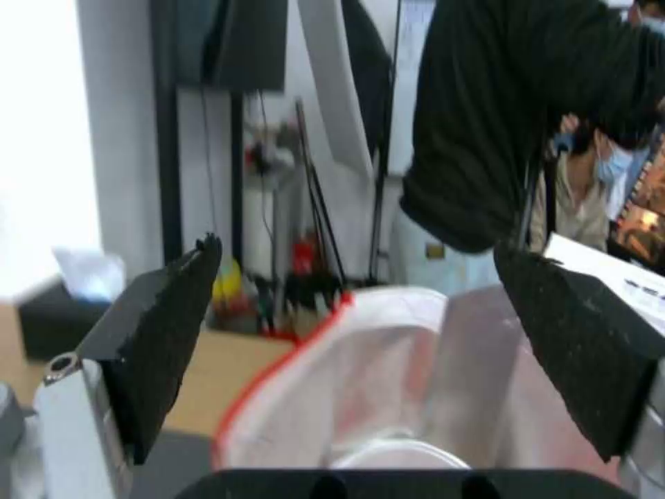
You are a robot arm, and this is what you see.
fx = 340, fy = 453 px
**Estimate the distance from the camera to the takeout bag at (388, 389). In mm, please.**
Roughly 320 mm from the viewpoint.

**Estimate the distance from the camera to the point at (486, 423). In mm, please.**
Roughly 352 mm from the viewpoint.

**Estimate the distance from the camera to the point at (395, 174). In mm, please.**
Roughly 2617 mm from the viewpoint.

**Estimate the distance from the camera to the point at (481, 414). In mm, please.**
Roughly 348 mm from the viewpoint.

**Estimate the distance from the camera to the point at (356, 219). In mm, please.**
Roughly 2969 mm from the viewpoint.

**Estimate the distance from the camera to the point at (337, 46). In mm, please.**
Roughly 1429 mm from the viewpoint.

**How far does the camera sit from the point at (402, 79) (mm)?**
Looks like 2452 mm.

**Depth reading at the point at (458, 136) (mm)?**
It's 851 mm away.

